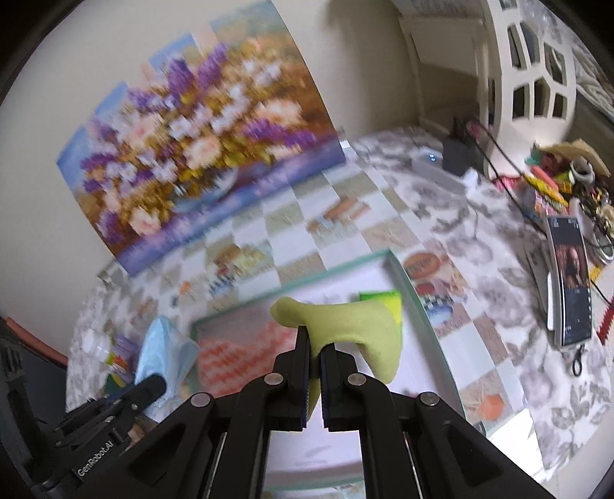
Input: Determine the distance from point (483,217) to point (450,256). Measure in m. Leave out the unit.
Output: 0.097
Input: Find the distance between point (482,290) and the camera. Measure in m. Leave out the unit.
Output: 0.225
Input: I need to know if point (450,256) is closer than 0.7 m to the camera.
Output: Yep.
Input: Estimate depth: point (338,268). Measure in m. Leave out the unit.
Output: 0.278
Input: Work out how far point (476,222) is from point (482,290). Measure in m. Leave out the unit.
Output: 0.110
